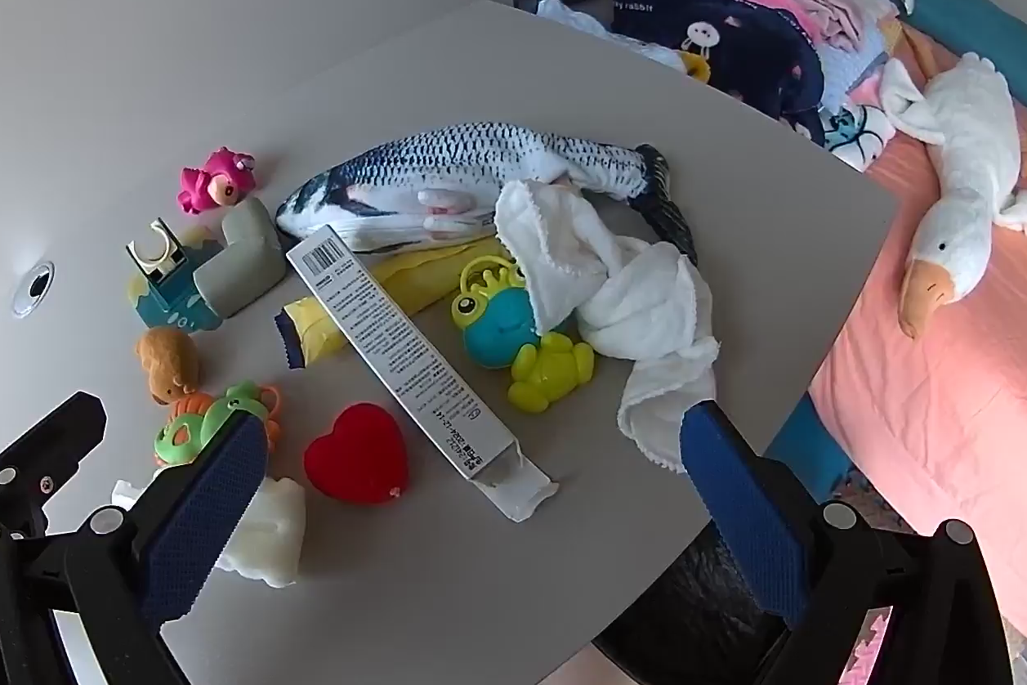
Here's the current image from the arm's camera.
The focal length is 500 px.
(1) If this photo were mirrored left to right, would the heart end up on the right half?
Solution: Yes.
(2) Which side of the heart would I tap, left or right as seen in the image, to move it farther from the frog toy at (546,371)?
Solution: Right.
